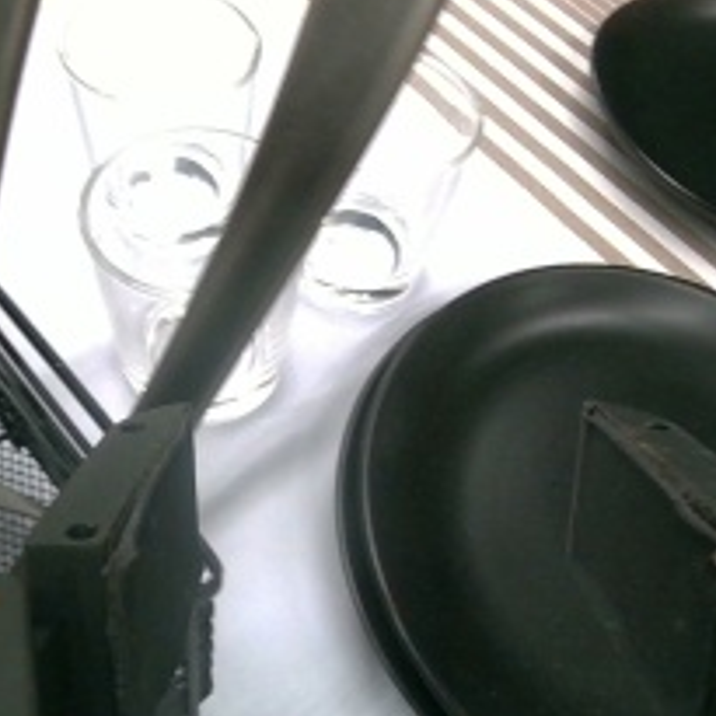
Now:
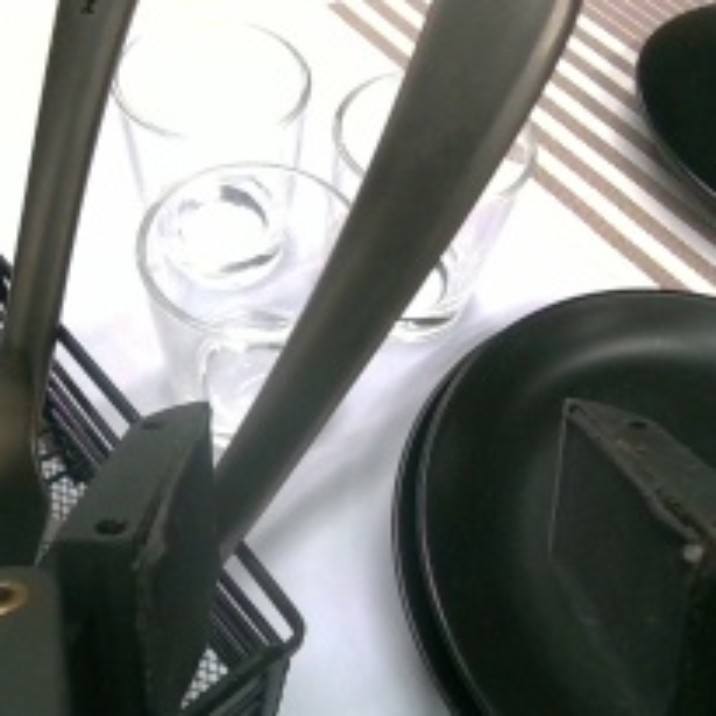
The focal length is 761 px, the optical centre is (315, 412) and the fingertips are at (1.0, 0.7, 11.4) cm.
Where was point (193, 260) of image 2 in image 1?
[146, 232]
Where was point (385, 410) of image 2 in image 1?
[335, 382]
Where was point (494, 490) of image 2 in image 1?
[437, 460]
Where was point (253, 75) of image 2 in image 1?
[202, 36]
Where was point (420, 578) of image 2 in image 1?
[362, 544]
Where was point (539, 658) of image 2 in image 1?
[478, 622]
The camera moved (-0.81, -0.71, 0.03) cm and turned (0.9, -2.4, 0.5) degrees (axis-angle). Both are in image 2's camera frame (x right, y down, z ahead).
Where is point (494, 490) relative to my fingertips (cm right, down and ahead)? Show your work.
Match in image 1: (437, 460)
Lens distortion: small
Without the rotation = (437, 460) rotated by (-0.9, 2.4, -0.5) degrees = (471, 471)
Shift in x = 471 - 494 = -23 px
Pixels from centre = 471 - 315 = 156 px
Depth = (focal length × move right - pixels from centre × move ahead) / shift = (761 × (-0.81) - 156 × 0.03) / (-23) = (-616.41 - 4.68) / (-23) = -621.09 / (-23) = 27.0 cm
Right of the camera = (x - centre x) × depth / focal length = (494 - 315) × 27.0 / 761 = 6.4 cm
Down from the camera = (y - centre y) × depth / focal length = (490 - 412) × 27.0 / 761 = 2.8 cm
From the fingertips = (right, down, depth) - fingertips = (6.4, 2.8, 27.0) - (1.0, 0.7, 11.4) = (5.4, 2.1, 15.6) cm
Is that point where the fingertips would close? no
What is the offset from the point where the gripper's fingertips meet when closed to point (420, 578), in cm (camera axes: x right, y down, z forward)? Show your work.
Match in image 1: (362, 544)
Lens distortion: small
Without the rotation = (362, 544) rotated by (-0.9, 2.4, -0.5) degrees = (395, 556)
Shift in x = 395 - 420 = -25 px
Pixels from centre = 395 - 315 = 80 px
Depth = (focal length × move right - pixels from centre × move ahead) / shift = (761 × (-0.81) - 80 × 0.03) / (-25) = (-616.41 - 2.4) / (-25) = -618.81 / (-25) = 24.8 cm
Right of the camera = (x - centre x) × depth / focal length = (420 - 315) × 24.8 / 761 = 3.4 cm
Down from the camera = (y - centre y) × depth / focal length = (578 - 412) × 24.8 / 761 = 5.4 cm
From the fingertips = (right, down, depth) - fingertips = (3.4, 5.4, 24.8) - (1.0, 0.7, 11.4) = (2.4, 4.7, 13.4) cm
Is that point where the fingertips would close? no
